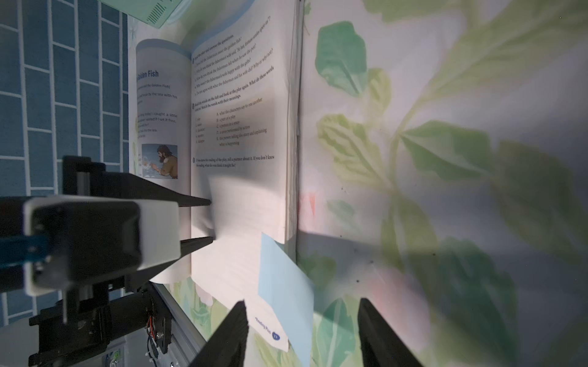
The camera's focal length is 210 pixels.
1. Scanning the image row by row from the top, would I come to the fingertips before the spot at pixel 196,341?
yes
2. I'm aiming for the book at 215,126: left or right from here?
left
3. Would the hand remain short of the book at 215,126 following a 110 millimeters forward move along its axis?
yes
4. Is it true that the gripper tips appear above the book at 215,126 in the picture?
no
